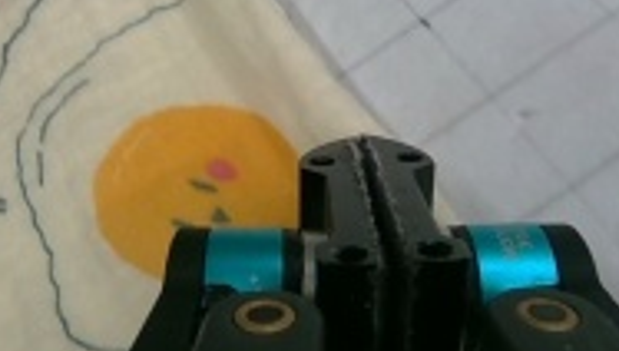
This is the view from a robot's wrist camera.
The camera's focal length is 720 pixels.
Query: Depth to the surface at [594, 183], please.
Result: It's 0.108 m away.
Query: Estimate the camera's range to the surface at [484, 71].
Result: Looks like 0.120 m.
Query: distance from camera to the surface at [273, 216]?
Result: 0.102 m.
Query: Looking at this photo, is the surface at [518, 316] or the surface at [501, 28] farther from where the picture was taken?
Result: The farther one is the surface at [501, 28].
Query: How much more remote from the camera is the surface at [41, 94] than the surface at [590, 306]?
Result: The gap is 0.069 m.
